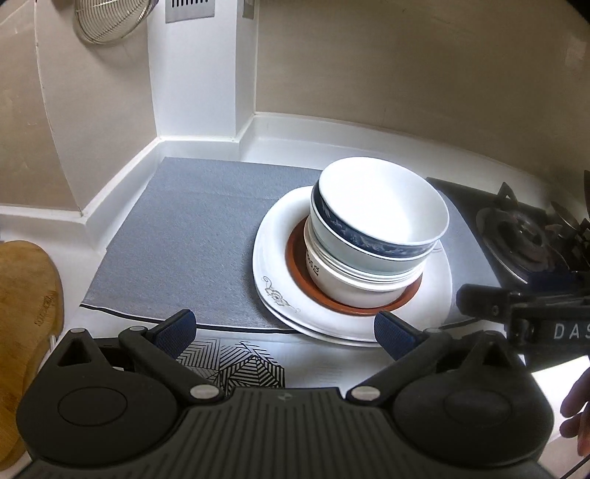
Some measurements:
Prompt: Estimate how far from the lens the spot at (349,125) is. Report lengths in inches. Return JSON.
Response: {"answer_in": 20.2}

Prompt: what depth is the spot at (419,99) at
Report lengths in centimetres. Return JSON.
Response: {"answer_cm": 46.1}

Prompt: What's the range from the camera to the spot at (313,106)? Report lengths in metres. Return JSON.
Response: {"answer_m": 0.505}

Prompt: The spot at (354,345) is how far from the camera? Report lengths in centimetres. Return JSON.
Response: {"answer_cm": 21.5}

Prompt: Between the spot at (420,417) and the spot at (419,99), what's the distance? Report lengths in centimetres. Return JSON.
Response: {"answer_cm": 59.1}

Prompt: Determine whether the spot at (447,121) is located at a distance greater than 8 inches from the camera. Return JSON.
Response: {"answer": true}

